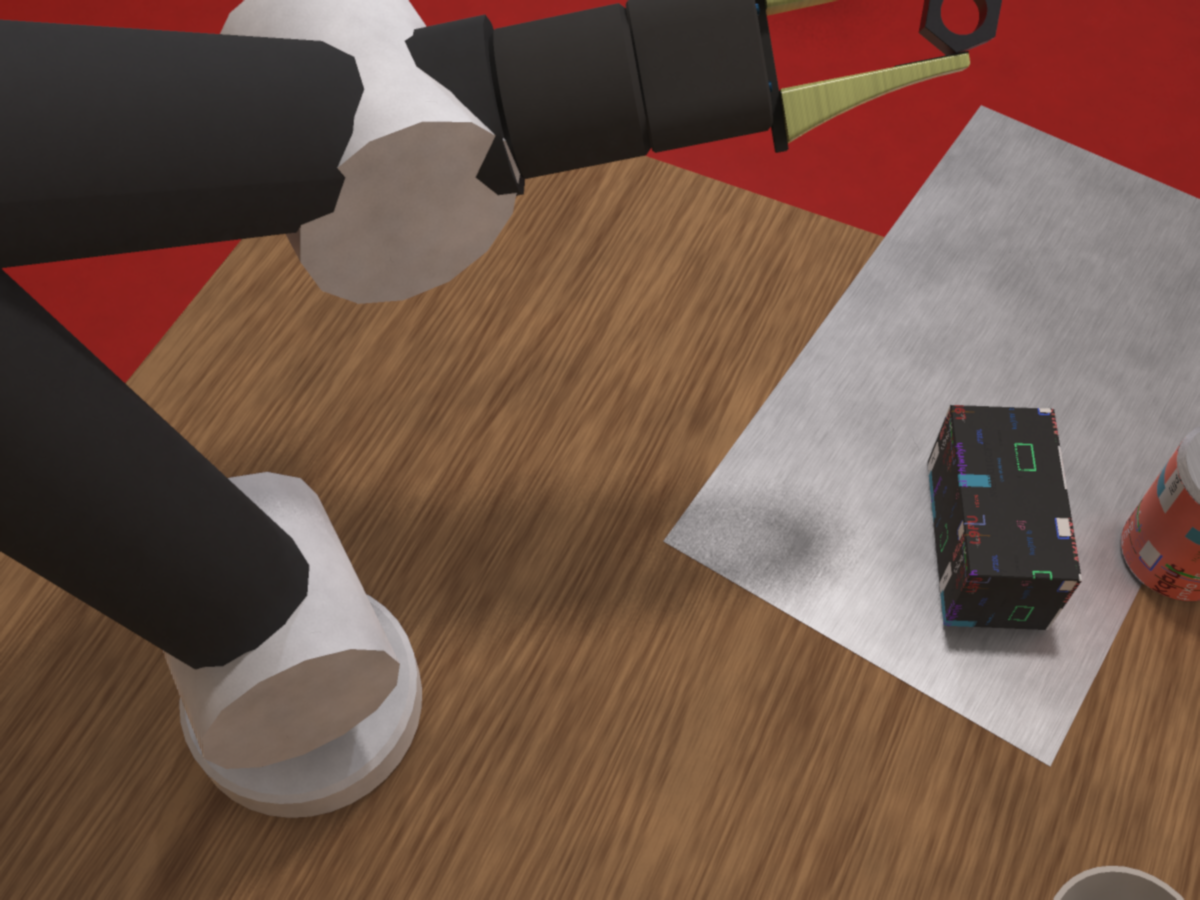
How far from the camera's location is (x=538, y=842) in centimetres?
78.1

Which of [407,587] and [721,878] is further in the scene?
[407,587]

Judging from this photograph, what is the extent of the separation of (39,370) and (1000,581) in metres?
0.562

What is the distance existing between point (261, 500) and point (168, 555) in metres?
0.144

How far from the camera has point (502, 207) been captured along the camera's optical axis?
62.7 centimetres

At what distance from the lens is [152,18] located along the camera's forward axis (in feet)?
8.347

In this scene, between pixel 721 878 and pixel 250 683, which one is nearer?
pixel 250 683

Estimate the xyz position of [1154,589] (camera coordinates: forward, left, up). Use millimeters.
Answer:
(861, -362, -91)

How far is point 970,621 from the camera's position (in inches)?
33.32

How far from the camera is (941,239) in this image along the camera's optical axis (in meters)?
1.029

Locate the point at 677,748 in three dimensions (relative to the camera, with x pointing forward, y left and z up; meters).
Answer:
(0.812, -0.048, -0.184)

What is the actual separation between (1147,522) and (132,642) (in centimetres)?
65.4

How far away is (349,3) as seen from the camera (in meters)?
0.601

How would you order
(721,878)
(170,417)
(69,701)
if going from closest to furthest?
1. (721,878)
2. (69,701)
3. (170,417)

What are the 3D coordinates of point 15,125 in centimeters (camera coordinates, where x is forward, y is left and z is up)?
(41.6, 18.5, 10.2)

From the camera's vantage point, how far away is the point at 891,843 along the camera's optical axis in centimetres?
78.0

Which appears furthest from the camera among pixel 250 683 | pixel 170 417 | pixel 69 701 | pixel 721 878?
pixel 170 417

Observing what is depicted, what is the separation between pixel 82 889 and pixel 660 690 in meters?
0.361

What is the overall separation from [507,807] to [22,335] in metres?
0.446

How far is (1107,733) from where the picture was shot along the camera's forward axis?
81.6cm

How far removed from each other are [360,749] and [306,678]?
0.418ft

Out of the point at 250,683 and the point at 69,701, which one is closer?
the point at 250,683

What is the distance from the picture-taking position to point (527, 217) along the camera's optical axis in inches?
41.03
